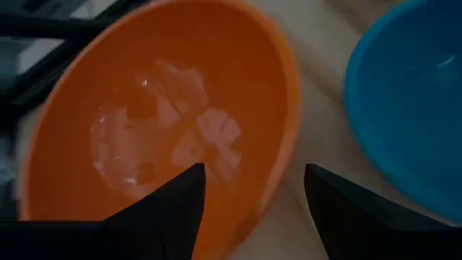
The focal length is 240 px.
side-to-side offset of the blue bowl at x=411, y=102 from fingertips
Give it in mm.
Right by 125 millimeters

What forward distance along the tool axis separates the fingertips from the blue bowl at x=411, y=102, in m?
0.077 meters

